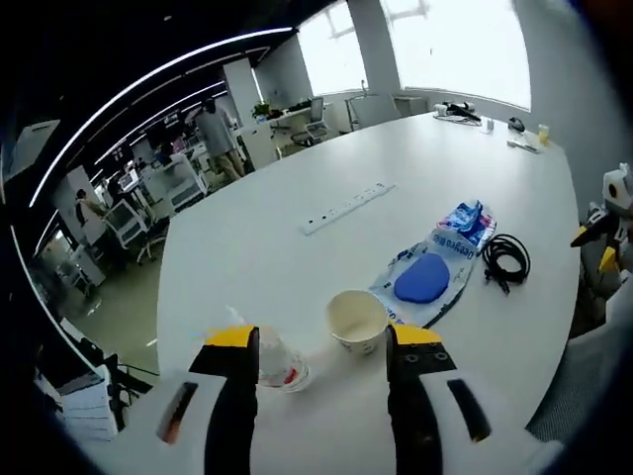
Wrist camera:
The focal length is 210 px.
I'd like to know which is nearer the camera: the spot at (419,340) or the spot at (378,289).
the spot at (419,340)

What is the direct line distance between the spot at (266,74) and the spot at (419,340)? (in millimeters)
6998 mm

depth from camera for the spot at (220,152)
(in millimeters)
2289 mm

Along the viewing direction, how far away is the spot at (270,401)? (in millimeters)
219 mm

